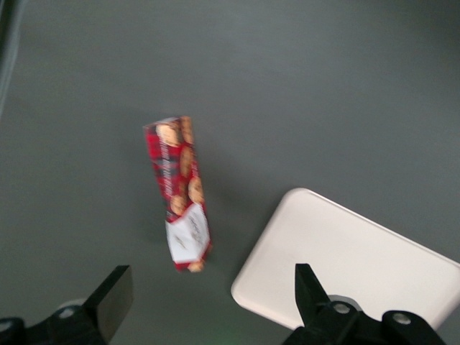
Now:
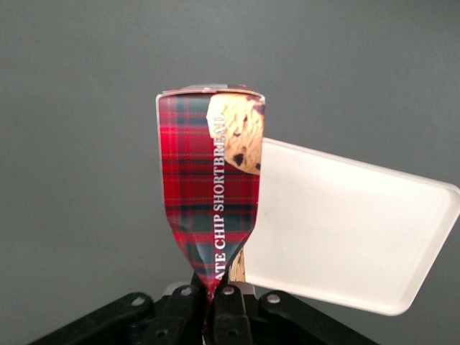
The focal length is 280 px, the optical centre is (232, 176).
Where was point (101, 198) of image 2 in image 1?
[141, 205]
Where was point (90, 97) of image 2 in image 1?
[151, 117]
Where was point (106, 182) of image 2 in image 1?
[148, 192]
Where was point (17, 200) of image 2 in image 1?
[65, 194]
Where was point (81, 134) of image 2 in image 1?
[135, 147]
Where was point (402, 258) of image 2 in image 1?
[393, 298]
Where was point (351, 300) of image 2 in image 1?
hidden
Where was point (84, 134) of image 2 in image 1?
[138, 148]
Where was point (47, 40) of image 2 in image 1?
[124, 64]
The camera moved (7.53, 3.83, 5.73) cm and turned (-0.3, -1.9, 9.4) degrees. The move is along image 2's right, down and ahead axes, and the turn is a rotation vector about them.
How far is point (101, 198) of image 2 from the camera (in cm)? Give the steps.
Same point in image 1: (141, 205)
Lens distortion: small
With the camera's turn undone = (141, 205) rotated by (0.3, 1.9, -9.4) degrees = (157, 217)
Shift in x = 157 − 101 = 56 px
Pixels from centre = 157 − 232 = -75 px
Depth = (focal length × move right − pixels from centre × move ahead) ÷ shift = (280 × 7.53 − (-75) × 5.73) ÷ 56 = (2108.4 − (-429.75)) ÷ 56 = 2538.15 ÷ 56 = 45.3 cm
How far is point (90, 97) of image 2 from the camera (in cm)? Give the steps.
Same point in image 1: (151, 117)
Lens distortion: small
With the camera's turn undone = (151, 117) rotated by (0.3, 1.9, -9.4) degrees = (152, 129)
Shift in x = 152 − 90 = 62 px
Pixels from centre = 152 − 232 = -80 px
Depth = (focal length × move right − pixels from centre × move ahead) ÷ shift = (280 × 7.53 − (-80) × 5.73) ÷ 62 = (2108.4 − (-458.4)) ÷ 62 = 2566.8 ÷ 62 = 41.4 cm
